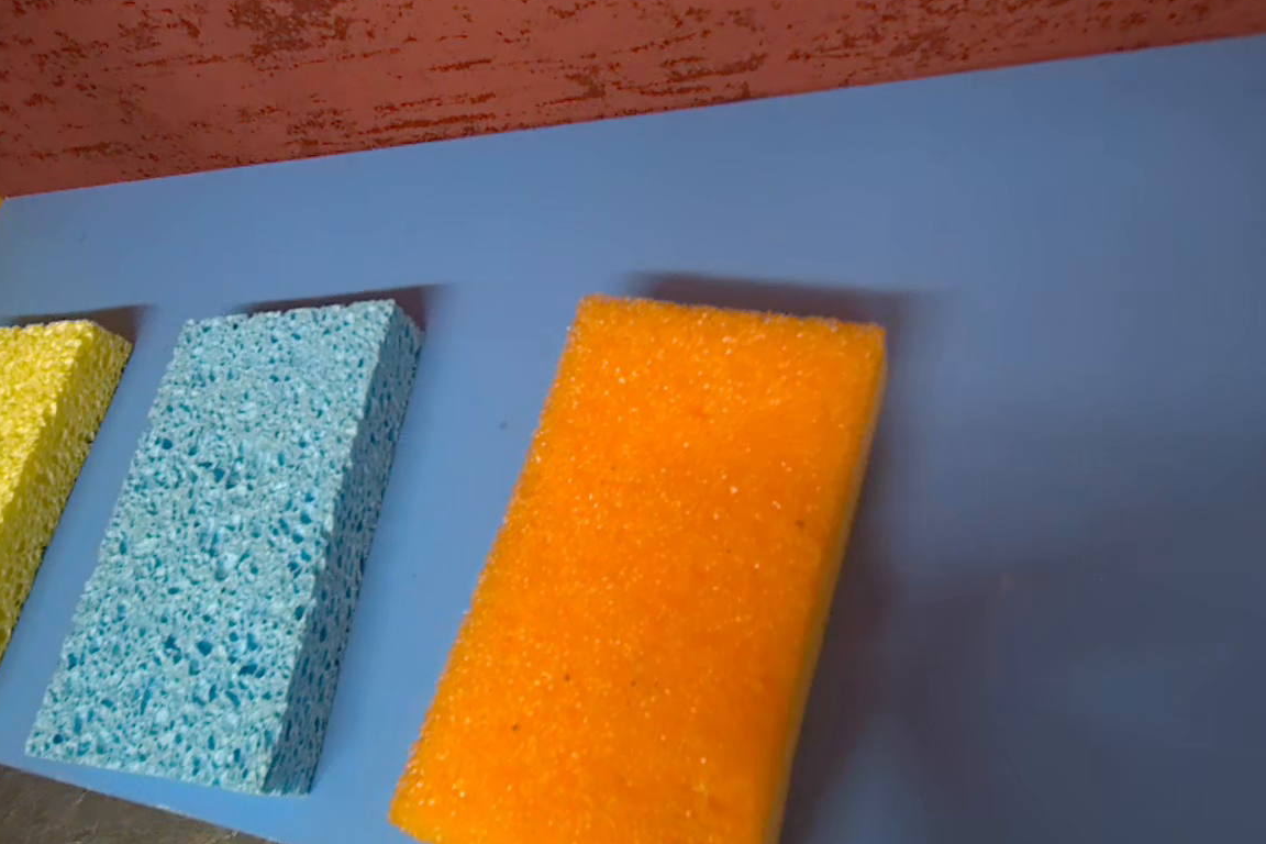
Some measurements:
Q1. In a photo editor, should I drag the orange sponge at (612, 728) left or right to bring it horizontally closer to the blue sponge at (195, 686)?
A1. left

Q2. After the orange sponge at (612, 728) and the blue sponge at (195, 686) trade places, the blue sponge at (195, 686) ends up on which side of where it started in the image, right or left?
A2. right

